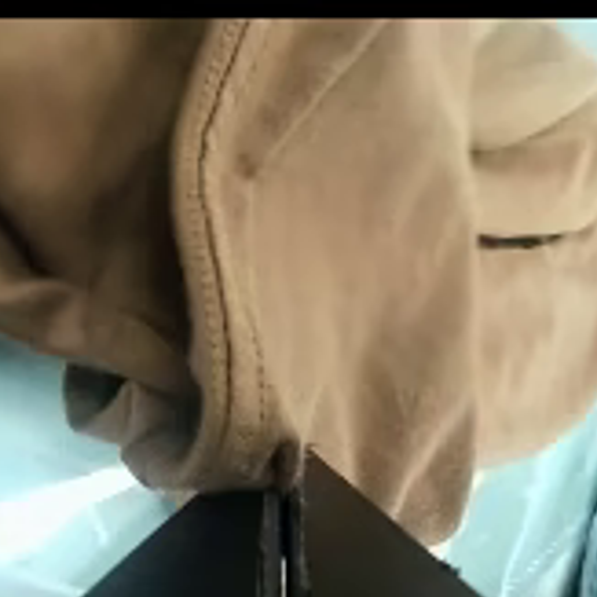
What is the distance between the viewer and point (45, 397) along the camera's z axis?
0.593ft

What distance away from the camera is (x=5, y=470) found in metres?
0.18

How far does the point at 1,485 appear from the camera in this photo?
17.8 centimetres

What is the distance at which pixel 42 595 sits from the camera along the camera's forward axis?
19.5cm

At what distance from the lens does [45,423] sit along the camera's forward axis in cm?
18.3
